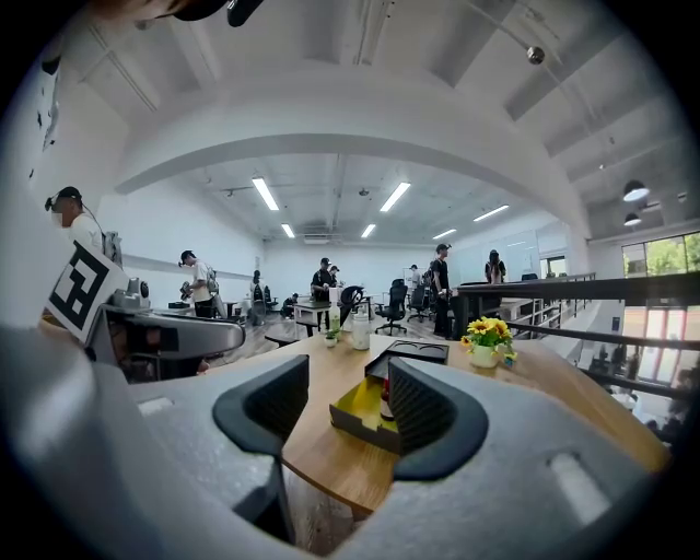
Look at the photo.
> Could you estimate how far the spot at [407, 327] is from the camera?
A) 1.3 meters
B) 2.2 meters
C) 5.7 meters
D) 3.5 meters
D)
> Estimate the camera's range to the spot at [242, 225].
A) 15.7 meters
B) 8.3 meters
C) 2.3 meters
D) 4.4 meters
D)
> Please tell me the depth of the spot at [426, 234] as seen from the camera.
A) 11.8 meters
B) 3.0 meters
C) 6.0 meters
C)
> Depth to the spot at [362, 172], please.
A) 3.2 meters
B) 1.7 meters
A)
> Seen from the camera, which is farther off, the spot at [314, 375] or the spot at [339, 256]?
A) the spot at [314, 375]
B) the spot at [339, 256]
B)
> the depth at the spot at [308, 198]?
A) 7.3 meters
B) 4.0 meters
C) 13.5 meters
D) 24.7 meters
B)
